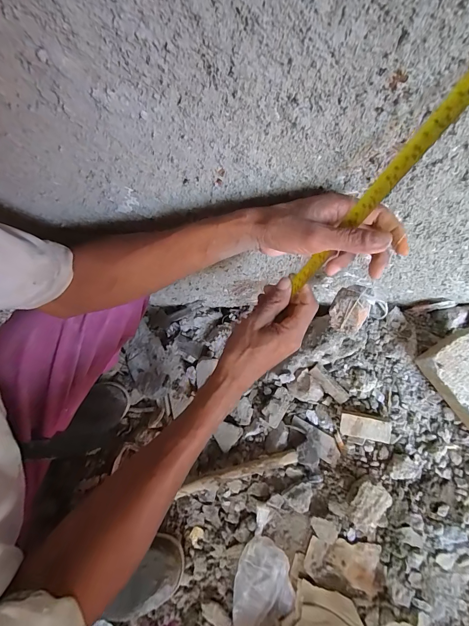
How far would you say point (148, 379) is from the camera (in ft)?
2.36

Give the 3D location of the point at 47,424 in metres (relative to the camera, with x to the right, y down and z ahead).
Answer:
(-0.246, 0.141, 0.464)

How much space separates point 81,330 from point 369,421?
0.50 metres

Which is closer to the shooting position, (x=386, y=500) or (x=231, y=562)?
(x=386, y=500)

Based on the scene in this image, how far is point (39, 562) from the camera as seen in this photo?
29.9cm

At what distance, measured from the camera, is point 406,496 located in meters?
0.58

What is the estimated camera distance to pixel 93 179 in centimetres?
32.6

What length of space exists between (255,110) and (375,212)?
13.6 centimetres

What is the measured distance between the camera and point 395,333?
0.62 meters

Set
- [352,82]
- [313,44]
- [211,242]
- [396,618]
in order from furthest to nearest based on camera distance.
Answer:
[396,618] > [211,242] > [352,82] > [313,44]

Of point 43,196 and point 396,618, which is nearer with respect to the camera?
point 43,196

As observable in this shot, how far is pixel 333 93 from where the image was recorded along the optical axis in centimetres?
20.7

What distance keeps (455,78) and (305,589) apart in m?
0.70

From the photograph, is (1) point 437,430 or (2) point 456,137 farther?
(1) point 437,430

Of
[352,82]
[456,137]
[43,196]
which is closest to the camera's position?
[352,82]

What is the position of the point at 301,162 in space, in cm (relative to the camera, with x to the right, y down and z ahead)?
(6.3, -14.2, 27.5)

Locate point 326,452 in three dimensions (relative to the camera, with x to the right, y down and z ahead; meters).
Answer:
(0.173, 0.249, 0.614)

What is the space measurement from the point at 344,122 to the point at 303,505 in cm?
59.0

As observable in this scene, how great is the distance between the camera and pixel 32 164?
1.029 feet

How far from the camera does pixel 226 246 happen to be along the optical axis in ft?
1.05

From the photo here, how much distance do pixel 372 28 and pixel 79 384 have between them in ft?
1.65

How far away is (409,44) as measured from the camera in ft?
0.55

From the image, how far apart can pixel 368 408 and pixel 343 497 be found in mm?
155
